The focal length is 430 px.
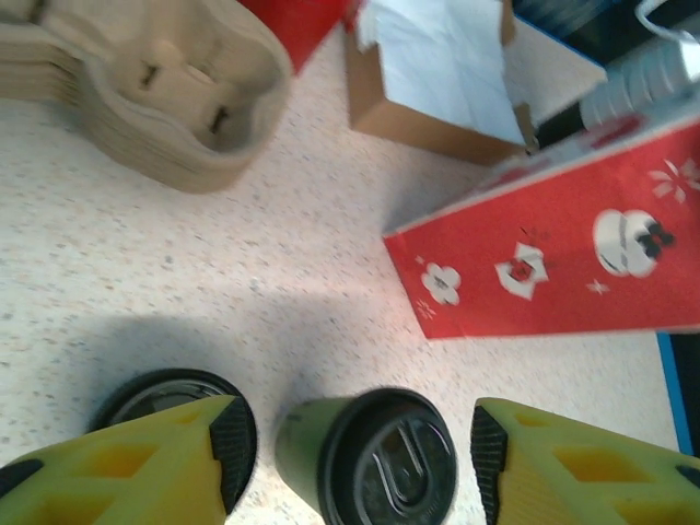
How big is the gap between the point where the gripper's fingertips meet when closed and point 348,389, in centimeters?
26.8

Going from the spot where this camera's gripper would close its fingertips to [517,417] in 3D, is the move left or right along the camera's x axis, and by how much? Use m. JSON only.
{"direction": "right", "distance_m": 0.030}

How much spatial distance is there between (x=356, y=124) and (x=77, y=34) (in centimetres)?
23.7

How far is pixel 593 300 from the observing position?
0.867ft

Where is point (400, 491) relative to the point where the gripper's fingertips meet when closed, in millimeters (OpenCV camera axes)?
(25, 85, 127)

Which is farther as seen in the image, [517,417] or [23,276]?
[23,276]

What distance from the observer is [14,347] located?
0.796ft

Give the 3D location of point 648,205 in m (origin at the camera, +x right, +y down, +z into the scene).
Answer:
(0.160, -0.030, 0.226)

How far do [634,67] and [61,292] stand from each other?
0.546 metres

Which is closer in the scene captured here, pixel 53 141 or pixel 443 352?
pixel 53 141

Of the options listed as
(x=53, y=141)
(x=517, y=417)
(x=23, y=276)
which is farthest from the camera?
(x=53, y=141)

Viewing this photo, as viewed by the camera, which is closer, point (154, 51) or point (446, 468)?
point (446, 468)

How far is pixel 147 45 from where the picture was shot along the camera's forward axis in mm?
250

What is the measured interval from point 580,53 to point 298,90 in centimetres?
60.6

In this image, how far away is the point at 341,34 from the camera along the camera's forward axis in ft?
1.403

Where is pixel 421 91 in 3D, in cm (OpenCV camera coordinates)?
(6.8, -16.3, 40.5)

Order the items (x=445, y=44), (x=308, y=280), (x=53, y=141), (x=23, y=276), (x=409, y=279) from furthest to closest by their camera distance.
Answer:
(x=445, y=44) → (x=409, y=279) → (x=308, y=280) → (x=53, y=141) → (x=23, y=276)

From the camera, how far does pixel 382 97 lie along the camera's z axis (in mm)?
371

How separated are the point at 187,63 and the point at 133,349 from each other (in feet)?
0.625

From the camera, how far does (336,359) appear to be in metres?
0.351

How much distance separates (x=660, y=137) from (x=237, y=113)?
0.242 meters

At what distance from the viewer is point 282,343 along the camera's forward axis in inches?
12.96

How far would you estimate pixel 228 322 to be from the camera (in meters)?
0.311

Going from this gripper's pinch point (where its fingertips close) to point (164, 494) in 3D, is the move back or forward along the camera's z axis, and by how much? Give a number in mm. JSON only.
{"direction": "back", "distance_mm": 33}

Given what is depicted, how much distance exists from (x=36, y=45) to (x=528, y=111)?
46.3cm

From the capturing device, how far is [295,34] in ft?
1.044

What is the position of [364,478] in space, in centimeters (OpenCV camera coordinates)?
(0.7, 10.7, 20.9)
